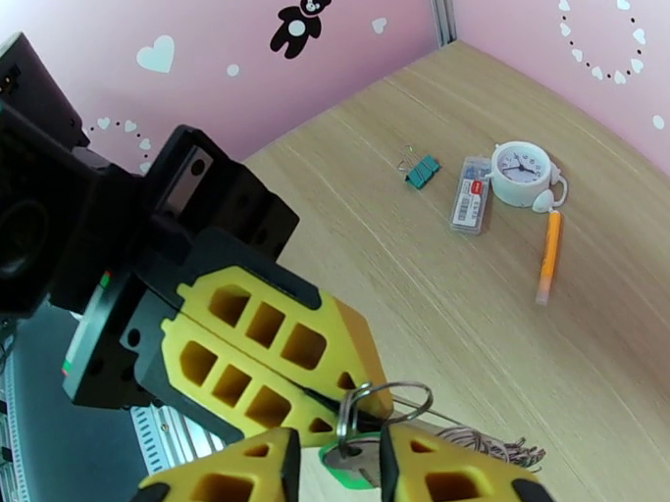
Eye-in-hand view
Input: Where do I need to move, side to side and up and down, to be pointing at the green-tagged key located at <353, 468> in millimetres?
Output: Right by 3mm and down by 20mm
